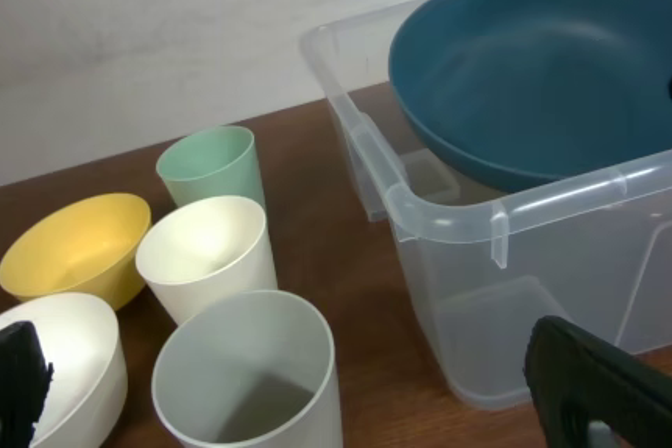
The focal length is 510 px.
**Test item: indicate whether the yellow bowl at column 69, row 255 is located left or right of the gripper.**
To center on the yellow bowl at column 69, row 255, the arm must translate left.

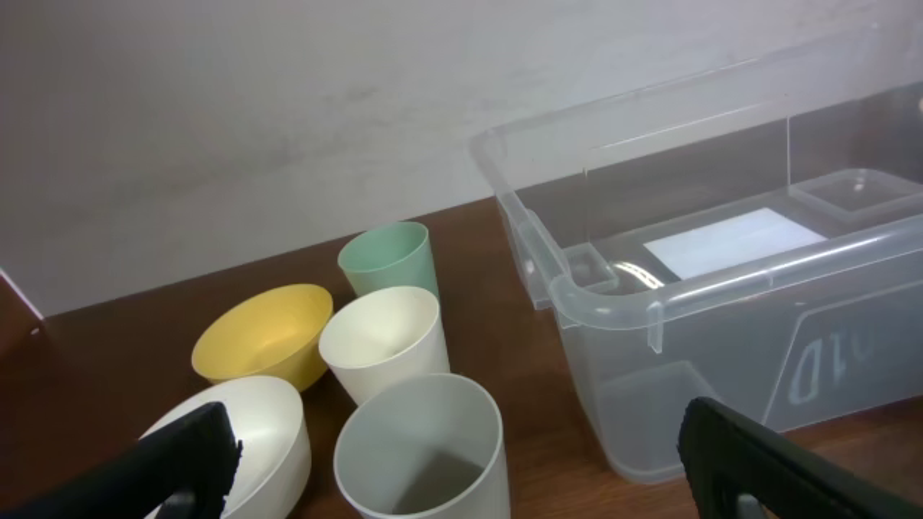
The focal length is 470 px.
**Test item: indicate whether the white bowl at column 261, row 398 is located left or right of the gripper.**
To center on the white bowl at column 261, row 398, the arm must translate left.

